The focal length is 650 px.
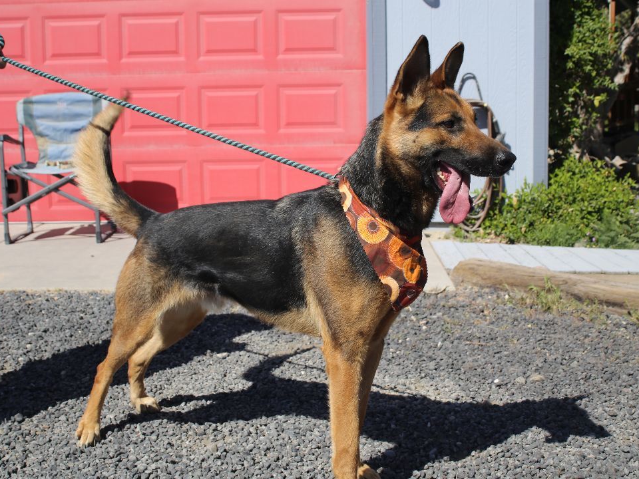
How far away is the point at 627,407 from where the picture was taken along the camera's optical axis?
3479 millimetres

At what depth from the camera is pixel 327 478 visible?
2906 mm

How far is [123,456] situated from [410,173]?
6.25 feet

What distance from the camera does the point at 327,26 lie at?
748 cm

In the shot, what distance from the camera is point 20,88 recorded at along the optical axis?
25.7 ft

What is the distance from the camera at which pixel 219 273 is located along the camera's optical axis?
10.2 ft

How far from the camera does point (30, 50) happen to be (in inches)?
304

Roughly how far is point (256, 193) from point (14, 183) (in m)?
2.96

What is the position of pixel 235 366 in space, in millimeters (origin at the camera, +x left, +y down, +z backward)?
(542, 828, -4214)

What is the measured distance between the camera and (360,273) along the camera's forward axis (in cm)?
276

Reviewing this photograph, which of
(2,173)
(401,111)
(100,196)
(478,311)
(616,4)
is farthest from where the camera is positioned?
(616,4)

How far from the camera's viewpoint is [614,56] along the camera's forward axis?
9.05 m

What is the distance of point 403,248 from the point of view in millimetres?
2761

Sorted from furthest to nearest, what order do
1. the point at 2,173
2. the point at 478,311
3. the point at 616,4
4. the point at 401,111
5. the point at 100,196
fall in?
the point at 616,4, the point at 2,173, the point at 478,311, the point at 100,196, the point at 401,111

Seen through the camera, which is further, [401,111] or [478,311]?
[478,311]

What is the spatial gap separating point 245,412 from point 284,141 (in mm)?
4631

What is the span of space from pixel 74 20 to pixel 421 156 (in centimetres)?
637

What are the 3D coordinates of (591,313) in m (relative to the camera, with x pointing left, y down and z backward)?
(-2.06, 0.56, -4.86)

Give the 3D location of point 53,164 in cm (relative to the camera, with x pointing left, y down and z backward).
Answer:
(300, -85, -737)

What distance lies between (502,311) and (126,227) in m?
2.98

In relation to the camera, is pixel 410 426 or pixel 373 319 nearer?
pixel 373 319

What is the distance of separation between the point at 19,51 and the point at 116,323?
230 inches

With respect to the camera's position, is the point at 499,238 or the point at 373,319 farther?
the point at 499,238
